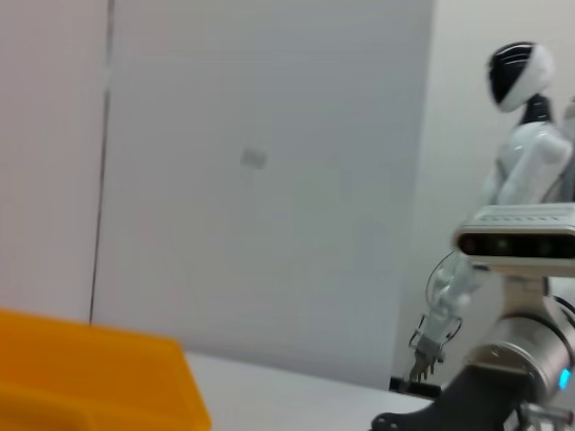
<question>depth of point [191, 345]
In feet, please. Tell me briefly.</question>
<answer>2.7 feet or so.</answer>
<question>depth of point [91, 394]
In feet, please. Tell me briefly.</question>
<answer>1.6 feet or so.</answer>
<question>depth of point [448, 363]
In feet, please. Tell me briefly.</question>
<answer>7.8 feet or so.</answer>
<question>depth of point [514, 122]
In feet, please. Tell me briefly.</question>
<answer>8.0 feet or so.</answer>
